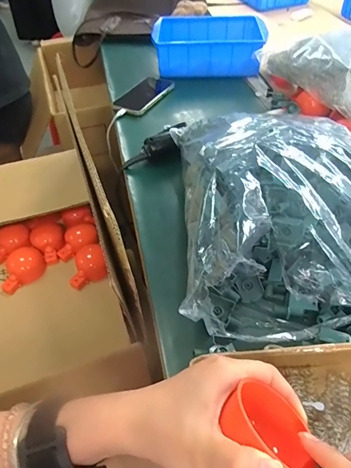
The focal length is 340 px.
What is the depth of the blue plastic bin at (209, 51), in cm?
81.6
